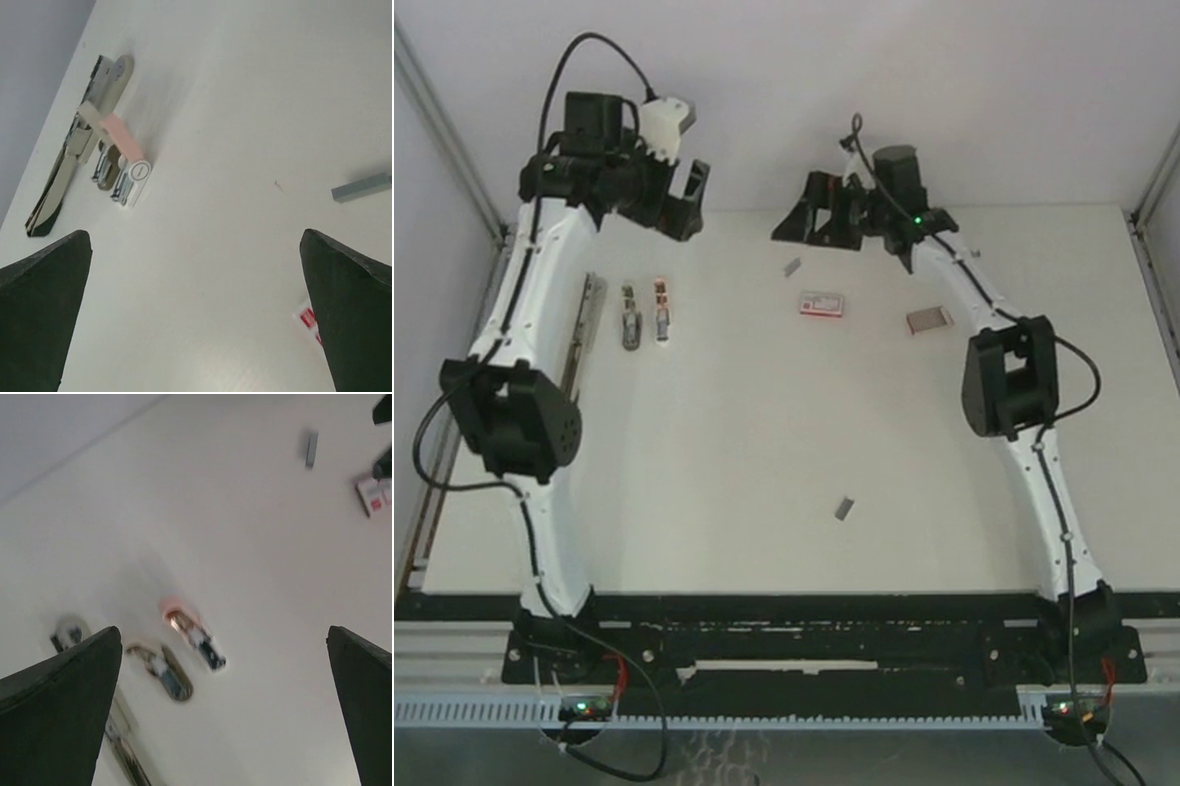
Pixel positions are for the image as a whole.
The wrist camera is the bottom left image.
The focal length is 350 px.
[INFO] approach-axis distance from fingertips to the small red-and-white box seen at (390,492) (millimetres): 239
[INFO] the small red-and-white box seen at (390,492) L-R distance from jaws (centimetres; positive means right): 17.6
